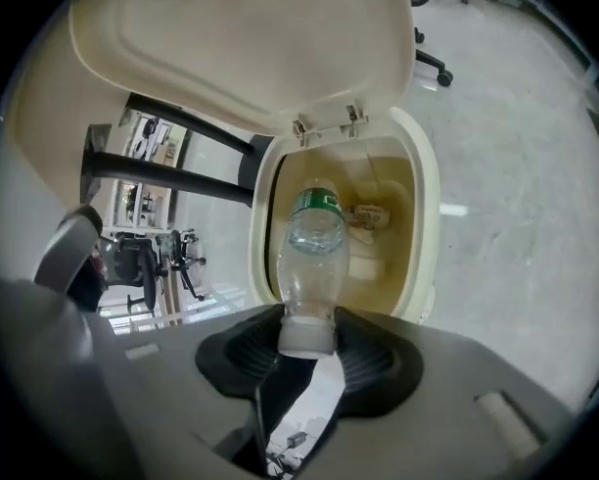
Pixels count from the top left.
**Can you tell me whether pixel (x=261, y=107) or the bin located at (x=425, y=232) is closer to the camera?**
The bin located at (x=425, y=232)

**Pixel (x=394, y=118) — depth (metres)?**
0.094 m

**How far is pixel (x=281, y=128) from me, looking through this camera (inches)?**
5.7 in

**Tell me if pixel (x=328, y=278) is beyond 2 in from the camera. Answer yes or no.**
Yes

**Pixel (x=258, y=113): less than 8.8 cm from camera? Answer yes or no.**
No

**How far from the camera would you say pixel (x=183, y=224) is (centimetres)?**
141.5 cm

